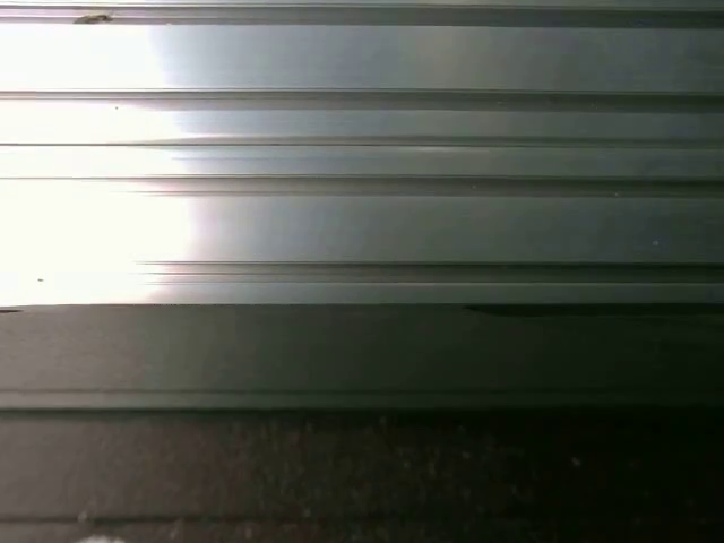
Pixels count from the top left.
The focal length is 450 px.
How far back from the lens is the spot at pixel (x=184, y=156), in mm?
about 211 millimetres
The spot at pixel (x=195, y=268) is how far from the camera, in mm?
about 232 millimetres
how far the spot at pixel (x=195, y=268) from the spot at pixel (x=224, y=290)
In mm, please.
about 34 millimetres
Along the viewing direction, how far away is the spot at pixel (x=643, y=43), in mm?
about 206 millimetres
Looking at this photo, what's the depth of the spot at pixel (x=583, y=173), in mm?
about 223 millimetres
